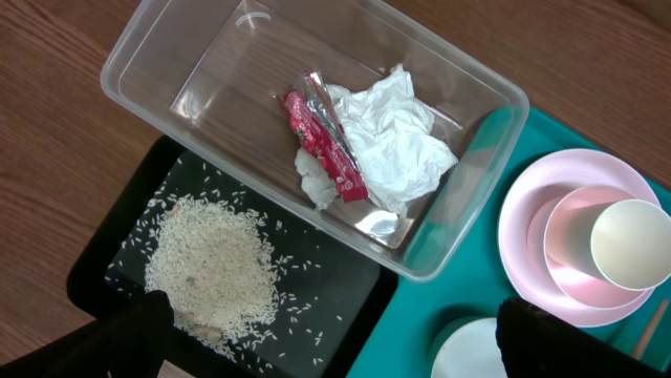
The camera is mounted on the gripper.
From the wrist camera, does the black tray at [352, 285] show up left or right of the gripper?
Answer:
right
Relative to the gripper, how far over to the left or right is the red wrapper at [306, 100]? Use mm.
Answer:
29 mm to the left
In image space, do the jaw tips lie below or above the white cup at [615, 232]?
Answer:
below
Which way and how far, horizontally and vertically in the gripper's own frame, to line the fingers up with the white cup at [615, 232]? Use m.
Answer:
0.236 m to the right, 0.085 m down
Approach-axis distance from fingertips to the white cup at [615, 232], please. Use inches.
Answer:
approximately 6.7 in
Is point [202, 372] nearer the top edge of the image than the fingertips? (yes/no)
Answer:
no
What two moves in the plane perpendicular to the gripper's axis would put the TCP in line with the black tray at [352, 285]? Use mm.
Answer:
17 mm to the right, 179 mm down
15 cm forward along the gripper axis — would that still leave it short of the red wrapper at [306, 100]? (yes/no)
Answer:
yes
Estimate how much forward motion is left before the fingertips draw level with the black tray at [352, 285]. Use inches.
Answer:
approximately 8.3 in
